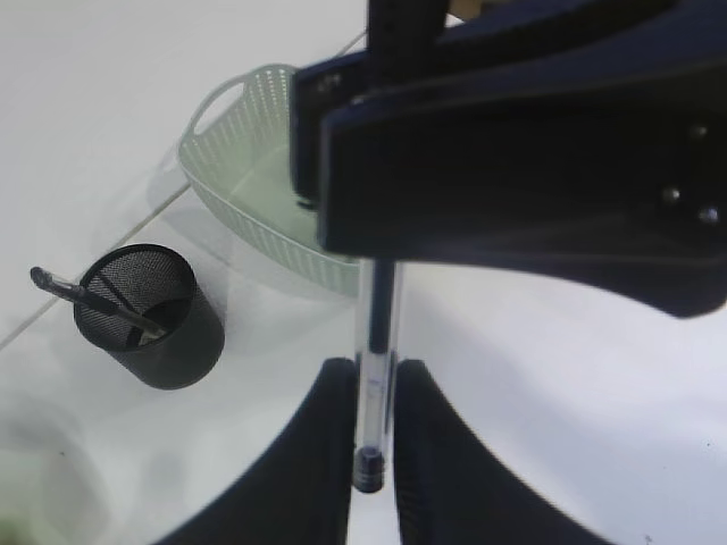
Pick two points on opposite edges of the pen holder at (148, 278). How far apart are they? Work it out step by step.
Real span ≈ 12.4 cm
Opposite edges: (92, 266), (216, 360)
Apparent span = √((216 - 92)² + (360 - 266)²) = 156 px
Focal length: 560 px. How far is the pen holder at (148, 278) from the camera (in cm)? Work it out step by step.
Depth = focal length · real span / apparent span = 560 · 12.4 / 156 = 44.5 cm
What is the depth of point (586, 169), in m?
0.076
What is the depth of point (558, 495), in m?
0.430
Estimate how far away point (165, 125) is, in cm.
60.1
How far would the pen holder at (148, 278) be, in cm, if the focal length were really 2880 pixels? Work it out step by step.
Depth = focal length · real span / apparent span = 2880 · 12.4 / 156 = 228.9 cm
